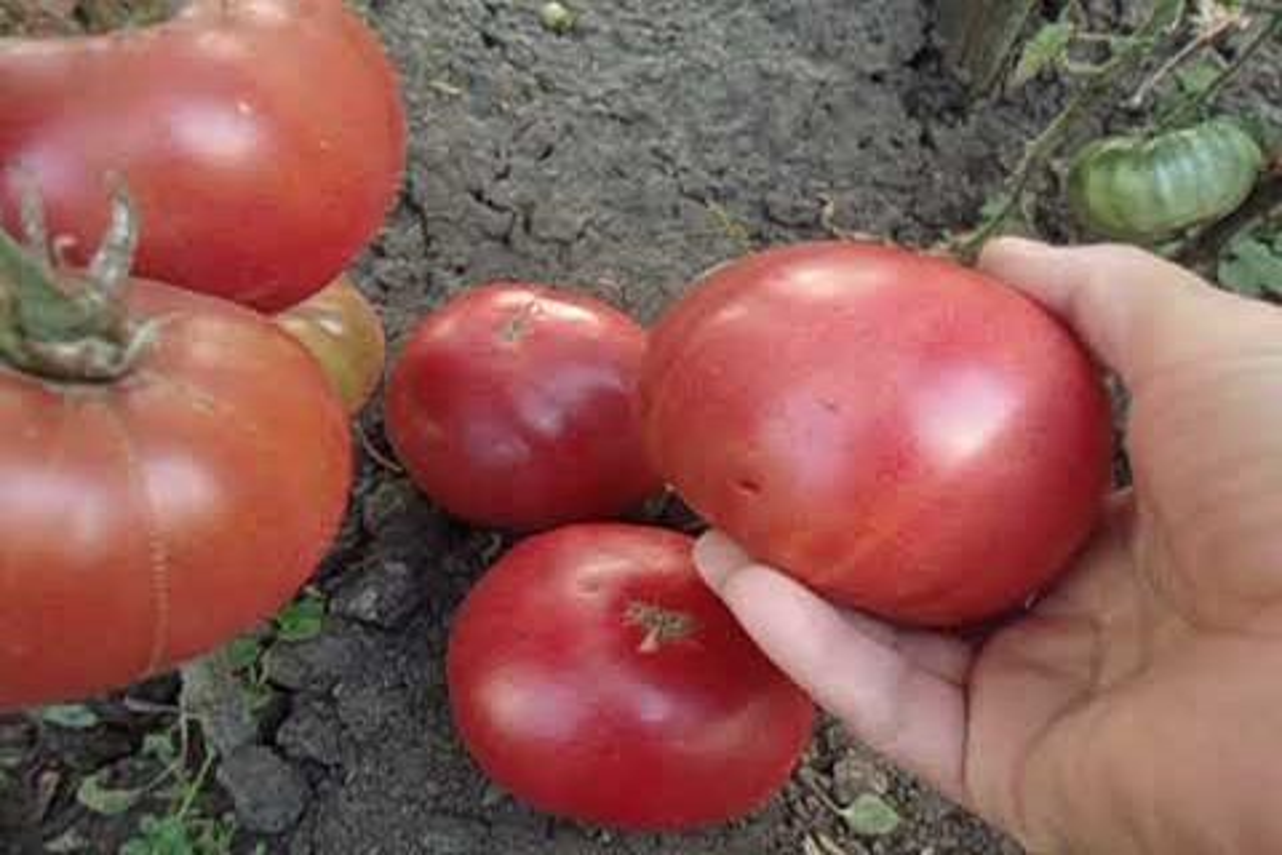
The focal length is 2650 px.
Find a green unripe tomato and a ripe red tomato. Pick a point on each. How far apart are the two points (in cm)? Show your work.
Green unripe tomato: at (1163, 180), depth ≈ 77.9 cm
Ripe red tomato: at (882, 426), depth ≈ 57.7 cm
Difference in the image plane ≈ 12.4 cm
Depth difference = 77.9 - 57.7 = 20.2 cm
Total distance = sqrt(difference in the image plane^2 + depth difference^2) = sqrt(12.4^2 + 20.2^2) = 23.7 cm
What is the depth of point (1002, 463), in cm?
58.2
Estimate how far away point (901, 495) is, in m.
0.578
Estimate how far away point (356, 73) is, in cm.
63.0
